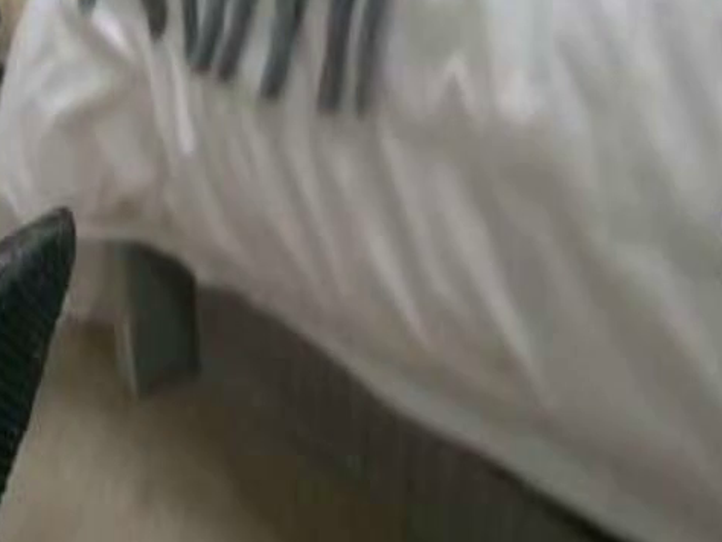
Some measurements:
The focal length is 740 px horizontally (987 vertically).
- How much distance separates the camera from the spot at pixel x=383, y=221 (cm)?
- About 49.6 centimetres from the camera.
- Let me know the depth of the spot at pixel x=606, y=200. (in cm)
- Close to 40.2 centimetres.
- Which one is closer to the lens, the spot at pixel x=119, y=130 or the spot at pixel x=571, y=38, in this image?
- Looks like the spot at pixel x=571, y=38.
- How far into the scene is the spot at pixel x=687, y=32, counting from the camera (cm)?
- I'd estimate 37.4 centimetres.
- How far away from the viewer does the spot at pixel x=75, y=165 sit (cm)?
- Around 77.2 centimetres.
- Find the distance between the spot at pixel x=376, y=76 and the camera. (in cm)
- I'd estimate 47.9 centimetres.
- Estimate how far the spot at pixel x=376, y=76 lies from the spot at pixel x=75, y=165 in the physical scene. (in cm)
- My estimate is 42.7 centimetres.
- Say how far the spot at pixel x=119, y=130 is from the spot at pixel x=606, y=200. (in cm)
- Around 49.1 centimetres.
